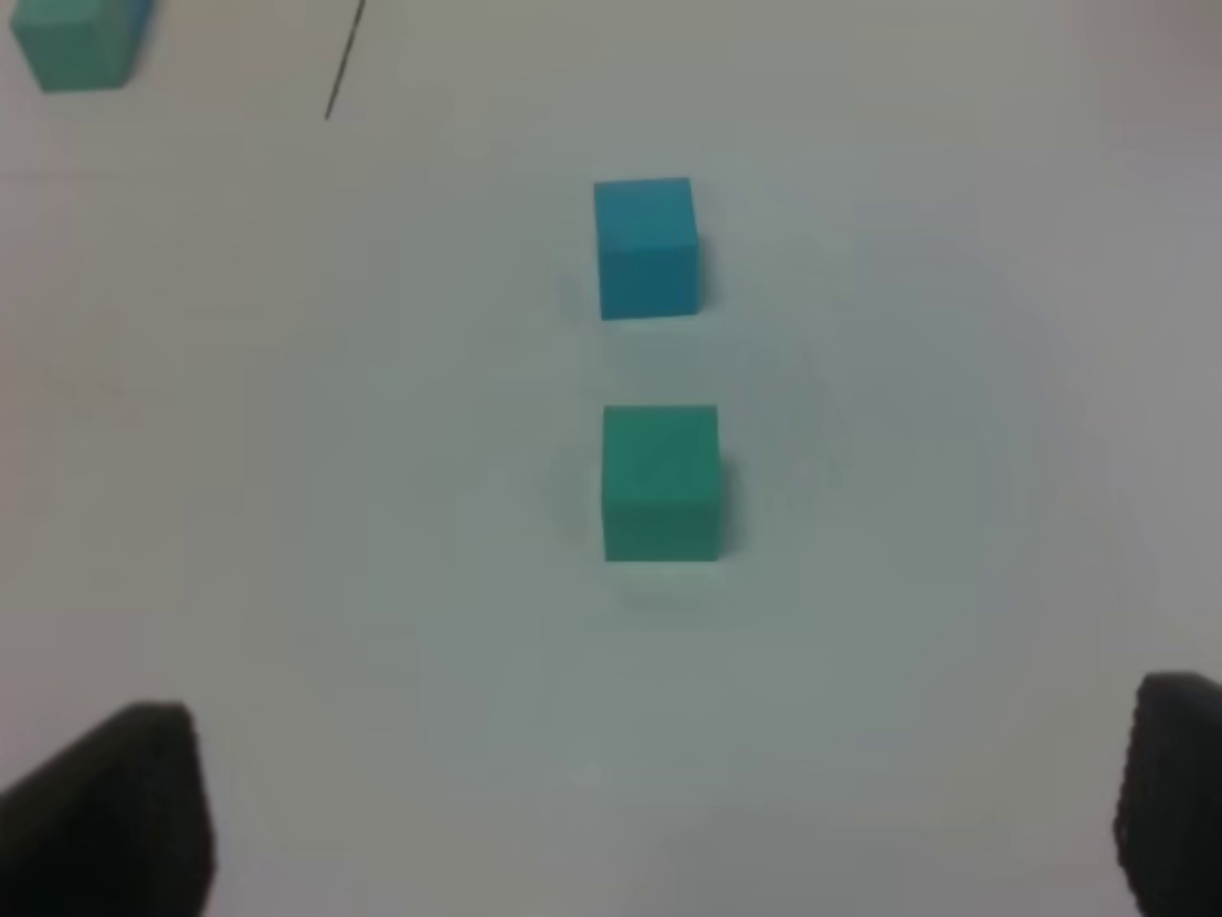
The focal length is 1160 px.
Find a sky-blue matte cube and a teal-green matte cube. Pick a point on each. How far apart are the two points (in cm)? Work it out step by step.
Sky-blue matte cube: pixel (648, 251), depth ≈ 45.7 cm
Teal-green matte cube: pixel (663, 484), depth ≈ 38.9 cm
Difference in the image plane ≈ 9.0 cm
Depth difference = 45.7 − 38.9 = 6.8 cm
Distance = √(difference in the image plane² + depth difference²) = √(9.0² + 6.8²) = 11.3 cm
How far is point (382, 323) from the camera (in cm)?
48.5
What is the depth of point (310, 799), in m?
0.36
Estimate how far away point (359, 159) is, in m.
0.55
